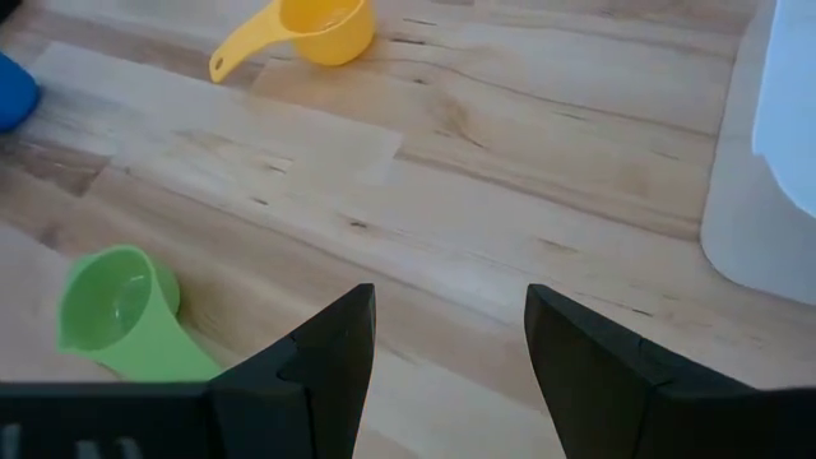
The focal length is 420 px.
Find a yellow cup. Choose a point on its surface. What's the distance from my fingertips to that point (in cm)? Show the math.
Where the fingertips would meet: pixel (454, 304), depth ≈ 10.9 cm
Yellow cup: pixel (306, 29), depth ≈ 32.1 cm
Ahead = object depth - fingertip depth = 32.1 - 10.9 = 21.2 cm
Right of the fingertips ≈ -9.4 cm
Down from the fingertips ≈ -17.7 cm
Straight-line distance = √(ahead² + right² + down²) = √(21.2² + (-9.4)² + (-17.7)²) = 29.2 cm
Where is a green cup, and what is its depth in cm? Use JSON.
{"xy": [117, 306], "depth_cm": 27.1}
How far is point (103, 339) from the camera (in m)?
0.26
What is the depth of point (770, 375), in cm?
18.9
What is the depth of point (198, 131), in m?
0.33
